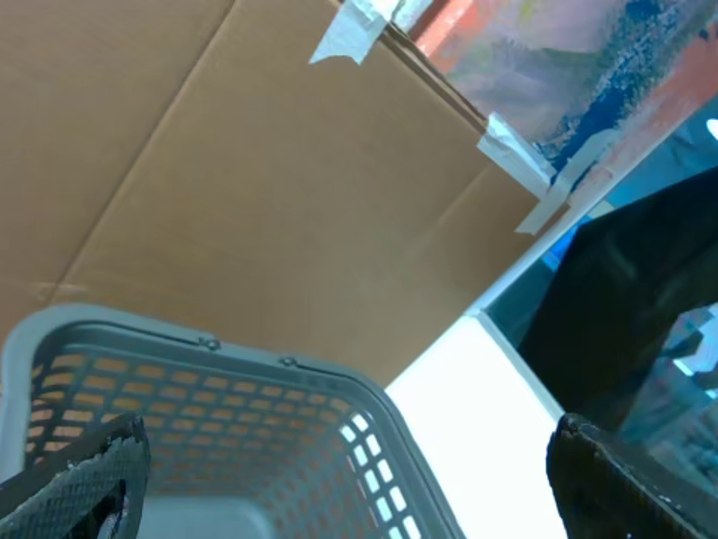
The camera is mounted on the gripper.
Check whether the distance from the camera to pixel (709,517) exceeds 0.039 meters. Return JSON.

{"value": true}

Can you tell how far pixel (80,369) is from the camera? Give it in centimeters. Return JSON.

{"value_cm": 39.9}

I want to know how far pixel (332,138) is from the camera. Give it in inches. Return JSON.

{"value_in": 20.4}

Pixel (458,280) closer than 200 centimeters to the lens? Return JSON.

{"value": true}

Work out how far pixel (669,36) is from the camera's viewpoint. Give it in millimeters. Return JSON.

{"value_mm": 626}

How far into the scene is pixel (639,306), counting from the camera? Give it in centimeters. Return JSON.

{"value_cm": 72.4}

